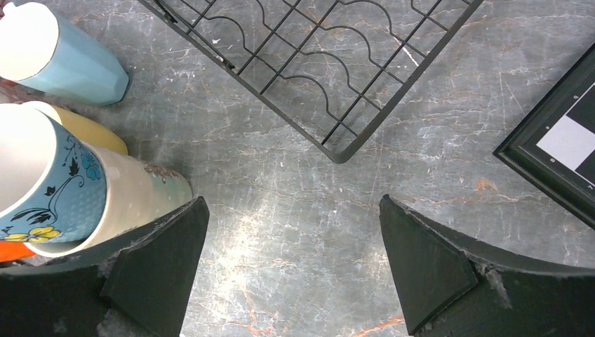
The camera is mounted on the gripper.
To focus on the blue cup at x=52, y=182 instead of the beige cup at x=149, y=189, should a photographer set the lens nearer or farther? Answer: nearer
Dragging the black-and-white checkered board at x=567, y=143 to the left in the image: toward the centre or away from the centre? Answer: toward the centre
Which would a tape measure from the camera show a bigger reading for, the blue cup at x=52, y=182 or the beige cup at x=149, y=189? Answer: the beige cup
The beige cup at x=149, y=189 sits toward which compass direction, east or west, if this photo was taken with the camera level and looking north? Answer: west
